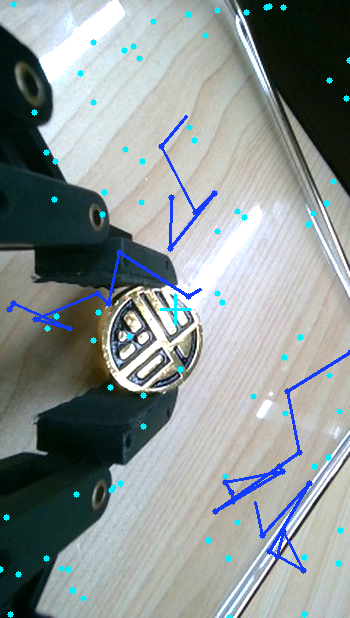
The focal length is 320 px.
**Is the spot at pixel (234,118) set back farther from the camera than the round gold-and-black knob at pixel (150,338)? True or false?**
True

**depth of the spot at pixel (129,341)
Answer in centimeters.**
8.6 centimetres

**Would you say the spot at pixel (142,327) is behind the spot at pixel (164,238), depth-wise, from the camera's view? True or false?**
False

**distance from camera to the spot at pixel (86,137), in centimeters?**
11.5 centimetres

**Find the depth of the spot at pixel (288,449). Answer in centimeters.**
15.4 centimetres

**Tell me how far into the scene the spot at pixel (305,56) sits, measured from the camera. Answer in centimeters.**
14.4 centimetres

